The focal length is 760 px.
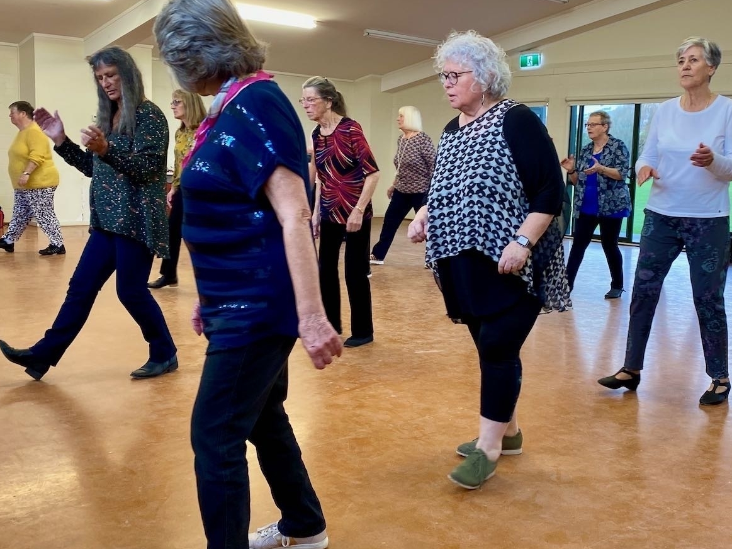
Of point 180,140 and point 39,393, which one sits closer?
point 39,393

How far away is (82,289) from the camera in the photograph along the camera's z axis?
3.46 m

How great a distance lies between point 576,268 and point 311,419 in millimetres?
3846

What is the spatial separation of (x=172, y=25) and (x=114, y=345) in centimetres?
305

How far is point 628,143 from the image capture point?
464 inches

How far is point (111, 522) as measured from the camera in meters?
2.26

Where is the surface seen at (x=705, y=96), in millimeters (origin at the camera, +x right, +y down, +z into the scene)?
(1544, -810, 3352)

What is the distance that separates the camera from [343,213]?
4.28m

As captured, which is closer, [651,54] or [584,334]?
[584,334]

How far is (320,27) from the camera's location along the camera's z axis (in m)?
11.4

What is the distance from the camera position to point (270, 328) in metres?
1.64

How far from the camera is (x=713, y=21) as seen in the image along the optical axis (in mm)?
10339

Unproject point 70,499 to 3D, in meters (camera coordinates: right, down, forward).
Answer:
(-0.90, 0.69, 2.42)

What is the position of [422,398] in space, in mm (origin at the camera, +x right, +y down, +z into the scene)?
(257, 561, 3446)

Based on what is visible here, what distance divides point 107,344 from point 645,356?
305 centimetres

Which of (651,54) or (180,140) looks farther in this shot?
(651,54)

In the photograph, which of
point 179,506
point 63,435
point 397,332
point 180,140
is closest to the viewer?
point 179,506

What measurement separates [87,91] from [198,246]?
11001 millimetres

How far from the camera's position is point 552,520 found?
2272mm

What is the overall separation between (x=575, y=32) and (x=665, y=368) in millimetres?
8419

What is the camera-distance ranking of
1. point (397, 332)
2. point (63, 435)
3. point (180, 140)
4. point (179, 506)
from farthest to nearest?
point (180, 140), point (397, 332), point (63, 435), point (179, 506)

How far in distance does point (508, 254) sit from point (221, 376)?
1002mm

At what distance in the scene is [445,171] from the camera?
242cm
